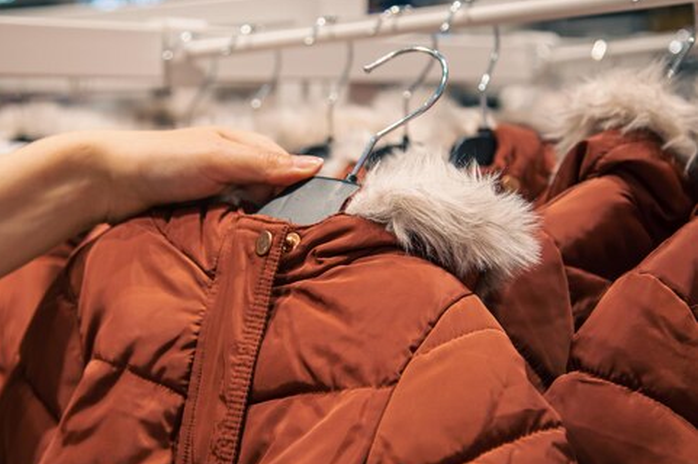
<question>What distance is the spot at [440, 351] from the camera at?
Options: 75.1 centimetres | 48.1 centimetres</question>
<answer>75.1 centimetres</answer>
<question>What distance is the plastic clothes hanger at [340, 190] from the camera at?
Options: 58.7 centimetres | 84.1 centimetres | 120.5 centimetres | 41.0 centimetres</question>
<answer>84.1 centimetres</answer>
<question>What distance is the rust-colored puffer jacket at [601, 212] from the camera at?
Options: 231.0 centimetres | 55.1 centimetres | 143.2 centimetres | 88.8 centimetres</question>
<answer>88.8 centimetres</answer>
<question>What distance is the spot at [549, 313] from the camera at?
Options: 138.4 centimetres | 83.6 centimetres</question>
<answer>83.6 centimetres</answer>
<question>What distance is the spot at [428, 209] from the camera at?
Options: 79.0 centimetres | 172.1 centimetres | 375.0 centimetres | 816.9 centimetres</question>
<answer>79.0 centimetres</answer>
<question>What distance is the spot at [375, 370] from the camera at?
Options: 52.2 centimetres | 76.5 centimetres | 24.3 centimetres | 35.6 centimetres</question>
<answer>76.5 centimetres</answer>
